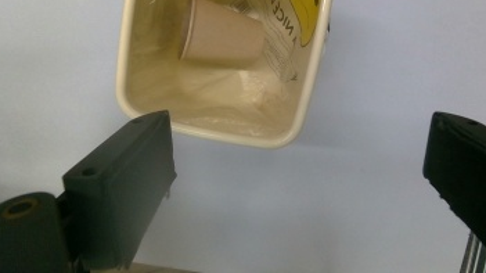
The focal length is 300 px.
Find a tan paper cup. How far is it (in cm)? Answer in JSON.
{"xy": [223, 35], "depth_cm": 33.2}
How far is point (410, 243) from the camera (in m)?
0.416
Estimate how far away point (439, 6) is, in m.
0.368
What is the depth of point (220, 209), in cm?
40.8
